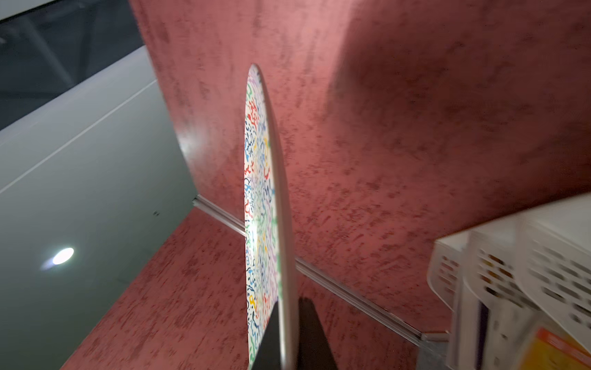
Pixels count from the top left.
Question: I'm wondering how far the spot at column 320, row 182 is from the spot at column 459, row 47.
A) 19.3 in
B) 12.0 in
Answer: B

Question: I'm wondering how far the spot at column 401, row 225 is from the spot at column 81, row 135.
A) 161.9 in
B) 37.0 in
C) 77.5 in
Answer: C

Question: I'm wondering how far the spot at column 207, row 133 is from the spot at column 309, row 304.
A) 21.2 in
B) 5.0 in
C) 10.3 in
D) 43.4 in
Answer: A

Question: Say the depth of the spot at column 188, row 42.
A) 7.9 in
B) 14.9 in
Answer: B

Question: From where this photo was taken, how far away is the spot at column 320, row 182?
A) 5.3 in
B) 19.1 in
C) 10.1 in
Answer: B

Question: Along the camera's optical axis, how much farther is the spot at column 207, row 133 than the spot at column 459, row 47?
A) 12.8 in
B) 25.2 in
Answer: A

